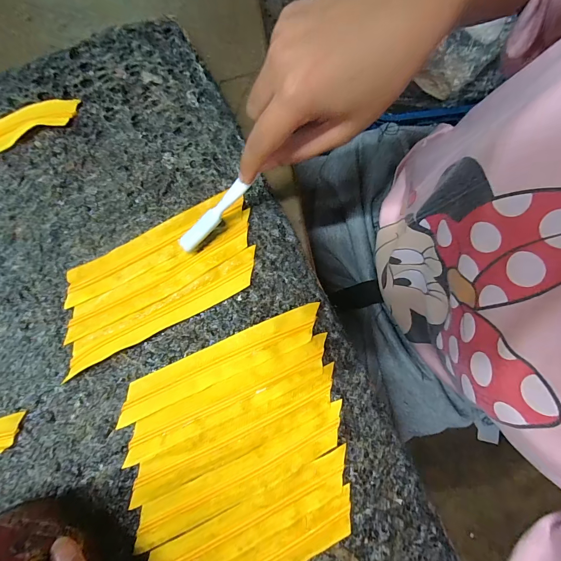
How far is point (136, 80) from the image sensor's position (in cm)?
29.9

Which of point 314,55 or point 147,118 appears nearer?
point 314,55

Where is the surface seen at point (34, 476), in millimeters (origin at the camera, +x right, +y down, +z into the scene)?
(-189, 150, 242)

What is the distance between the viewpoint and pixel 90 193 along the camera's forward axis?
0.282 metres

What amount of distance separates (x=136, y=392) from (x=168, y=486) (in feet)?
0.245

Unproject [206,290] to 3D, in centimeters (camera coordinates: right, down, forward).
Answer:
(-6.2, 0.8, 26.5)

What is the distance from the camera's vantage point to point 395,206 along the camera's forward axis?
1.257ft

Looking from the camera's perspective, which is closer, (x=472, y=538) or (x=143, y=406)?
(x=143, y=406)

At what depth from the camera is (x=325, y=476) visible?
9.45 inches

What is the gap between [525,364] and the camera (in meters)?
0.187

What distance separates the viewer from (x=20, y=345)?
0.260 metres

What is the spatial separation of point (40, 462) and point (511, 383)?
13.41 inches

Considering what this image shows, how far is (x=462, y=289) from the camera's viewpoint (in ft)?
0.820

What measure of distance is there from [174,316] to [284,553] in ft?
0.644

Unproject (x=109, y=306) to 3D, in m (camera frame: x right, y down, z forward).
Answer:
(-0.142, 0.021, 0.262)

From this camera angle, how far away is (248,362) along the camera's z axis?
253 millimetres

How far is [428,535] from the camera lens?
24.1 cm

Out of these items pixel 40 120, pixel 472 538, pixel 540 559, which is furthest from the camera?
pixel 472 538

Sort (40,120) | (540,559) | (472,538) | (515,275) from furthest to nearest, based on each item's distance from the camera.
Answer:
(472,538) > (40,120) > (540,559) > (515,275)

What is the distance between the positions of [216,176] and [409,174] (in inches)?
8.84

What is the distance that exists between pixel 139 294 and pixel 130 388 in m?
0.075

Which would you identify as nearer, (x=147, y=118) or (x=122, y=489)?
(x=122, y=489)

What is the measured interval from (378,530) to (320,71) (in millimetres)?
311
